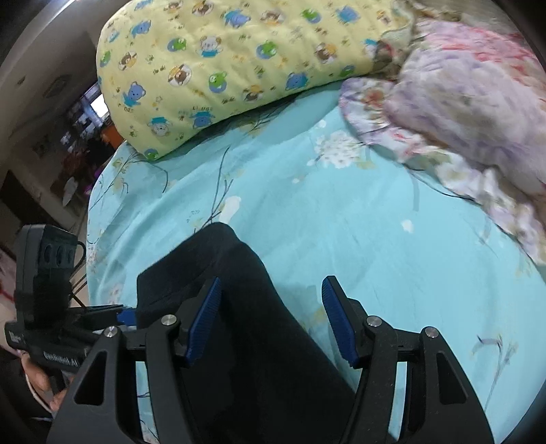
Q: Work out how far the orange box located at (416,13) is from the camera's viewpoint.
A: not in frame
